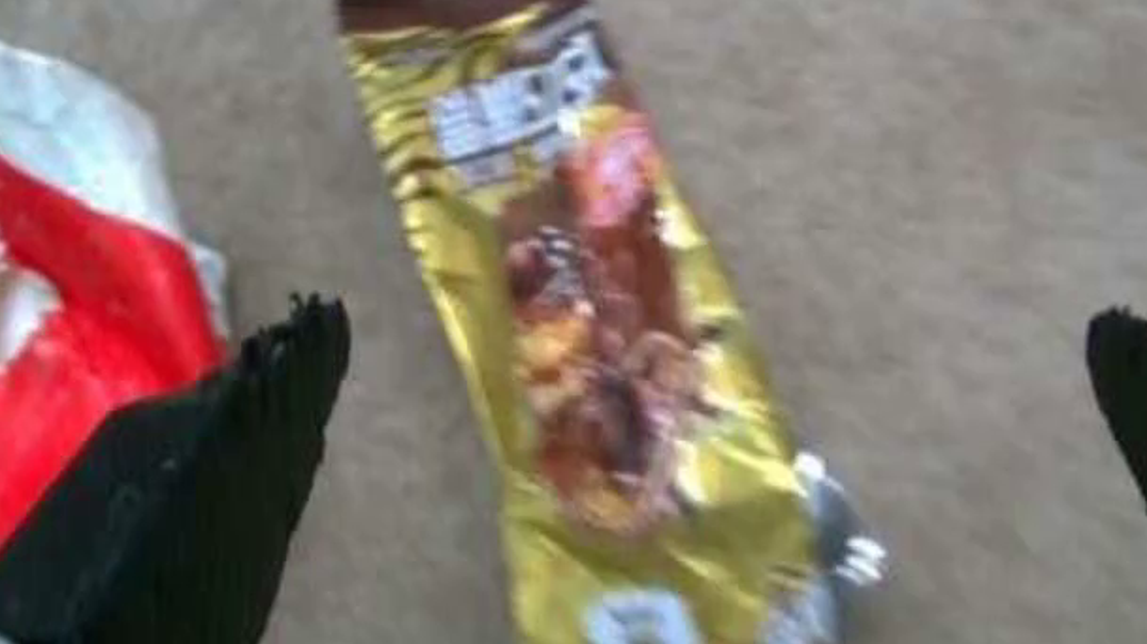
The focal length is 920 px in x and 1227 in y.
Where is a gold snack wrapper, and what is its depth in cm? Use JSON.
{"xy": [669, 592], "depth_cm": 17.1}
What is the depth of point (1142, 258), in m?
0.234
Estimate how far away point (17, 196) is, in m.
0.190
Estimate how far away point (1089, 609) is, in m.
0.195
